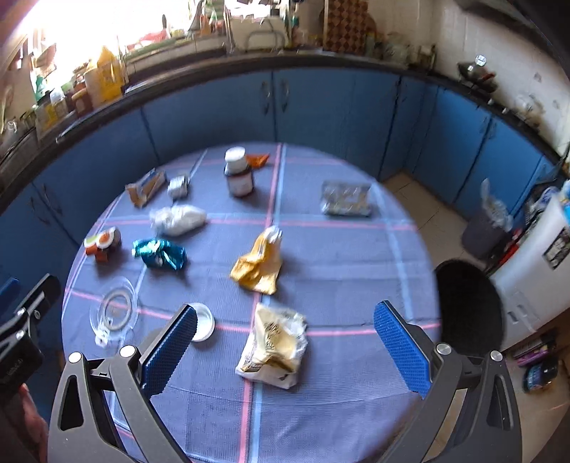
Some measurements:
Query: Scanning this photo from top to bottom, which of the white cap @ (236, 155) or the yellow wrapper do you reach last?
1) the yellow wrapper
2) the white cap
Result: 1) the yellow wrapper
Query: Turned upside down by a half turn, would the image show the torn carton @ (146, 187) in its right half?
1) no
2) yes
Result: 2) yes
